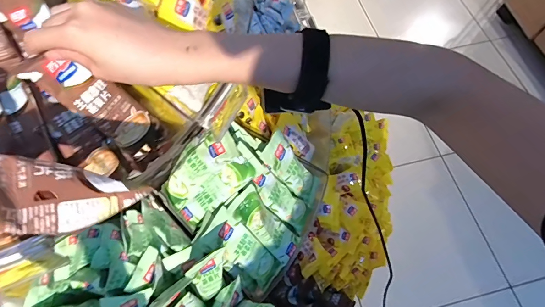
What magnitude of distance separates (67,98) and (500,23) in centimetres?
279.3

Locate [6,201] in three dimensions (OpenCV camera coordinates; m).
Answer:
(-0.152, 0.028, 0.189)

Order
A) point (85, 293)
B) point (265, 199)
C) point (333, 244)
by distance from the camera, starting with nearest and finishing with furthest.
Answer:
point (85, 293), point (265, 199), point (333, 244)

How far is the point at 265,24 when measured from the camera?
0.770 m

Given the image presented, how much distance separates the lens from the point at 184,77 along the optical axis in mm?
274

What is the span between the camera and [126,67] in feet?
0.854

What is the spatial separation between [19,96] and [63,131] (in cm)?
4.9

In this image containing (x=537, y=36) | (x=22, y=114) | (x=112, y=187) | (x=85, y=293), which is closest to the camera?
(x=112, y=187)

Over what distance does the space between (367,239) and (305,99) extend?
522mm

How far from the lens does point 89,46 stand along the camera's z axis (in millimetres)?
251

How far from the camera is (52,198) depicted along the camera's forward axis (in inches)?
7.77

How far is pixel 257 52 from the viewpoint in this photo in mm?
271

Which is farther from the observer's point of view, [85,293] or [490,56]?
[490,56]

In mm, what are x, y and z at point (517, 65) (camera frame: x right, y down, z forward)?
(1477, -527, 2096)

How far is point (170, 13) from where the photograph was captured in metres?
0.389

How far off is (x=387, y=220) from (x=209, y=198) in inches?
18.45

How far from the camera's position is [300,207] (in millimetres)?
576

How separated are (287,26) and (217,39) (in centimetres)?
57.9

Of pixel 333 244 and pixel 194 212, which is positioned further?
pixel 333 244

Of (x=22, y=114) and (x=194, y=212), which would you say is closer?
(x=22, y=114)

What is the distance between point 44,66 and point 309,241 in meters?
0.574

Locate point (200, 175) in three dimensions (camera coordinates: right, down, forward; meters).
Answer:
(-0.107, 0.033, 0.493)

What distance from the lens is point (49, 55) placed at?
29.0 centimetres
